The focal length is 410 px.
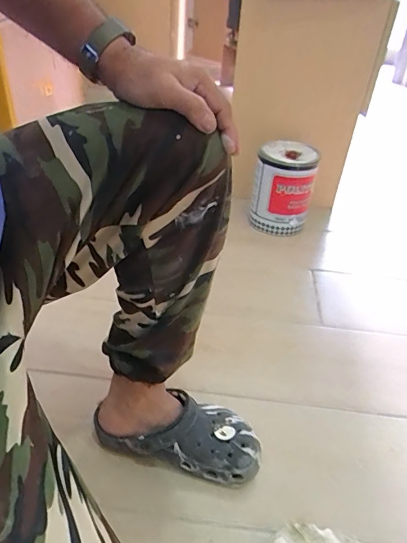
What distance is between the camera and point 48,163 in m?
0.391

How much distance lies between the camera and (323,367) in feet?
2.486

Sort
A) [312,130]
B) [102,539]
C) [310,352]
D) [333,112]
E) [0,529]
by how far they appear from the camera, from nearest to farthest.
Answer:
[0,529] → [102,539] → [310,352] → [333,112] → [312,130]

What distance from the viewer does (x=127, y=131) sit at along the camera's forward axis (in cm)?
38.1

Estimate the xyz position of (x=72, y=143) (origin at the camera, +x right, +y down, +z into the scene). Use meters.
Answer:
(-0.123, -0.121, 0.389)

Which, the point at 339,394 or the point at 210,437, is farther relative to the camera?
the point at 339,394

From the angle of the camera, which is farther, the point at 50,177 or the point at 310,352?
the point at 310,352

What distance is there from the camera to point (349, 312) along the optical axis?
88.1cm

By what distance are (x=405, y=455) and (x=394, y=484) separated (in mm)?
55

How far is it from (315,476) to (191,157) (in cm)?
48.0

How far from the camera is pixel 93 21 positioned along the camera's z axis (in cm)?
37.8

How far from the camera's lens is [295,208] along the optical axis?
3.331 ft

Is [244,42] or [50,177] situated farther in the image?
[244,42]

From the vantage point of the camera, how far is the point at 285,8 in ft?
3.395

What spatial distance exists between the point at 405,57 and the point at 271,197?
1.436 meters

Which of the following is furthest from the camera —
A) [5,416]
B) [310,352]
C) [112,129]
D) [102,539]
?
[310,352]

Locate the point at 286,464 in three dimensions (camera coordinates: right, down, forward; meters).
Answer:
(0.121, 0.281, 0.600)

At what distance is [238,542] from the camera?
1.663ft

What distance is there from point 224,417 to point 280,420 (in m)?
0.111

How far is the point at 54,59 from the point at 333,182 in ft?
3.321

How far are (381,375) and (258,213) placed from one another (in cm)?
48.9

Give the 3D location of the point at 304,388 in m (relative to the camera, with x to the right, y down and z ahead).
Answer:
(0.176, 0.202, 0.715)

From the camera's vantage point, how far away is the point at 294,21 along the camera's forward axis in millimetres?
1035
